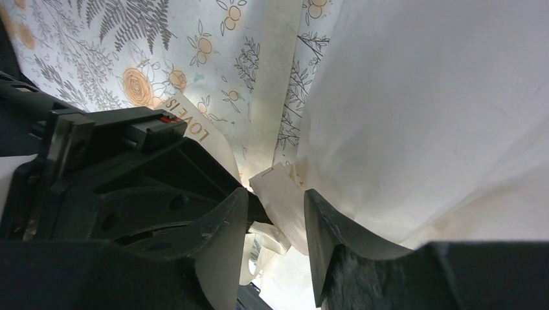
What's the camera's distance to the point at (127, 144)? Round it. ~5 inches
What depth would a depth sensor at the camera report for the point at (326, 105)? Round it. ~6 inches
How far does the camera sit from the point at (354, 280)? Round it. ~2 inches
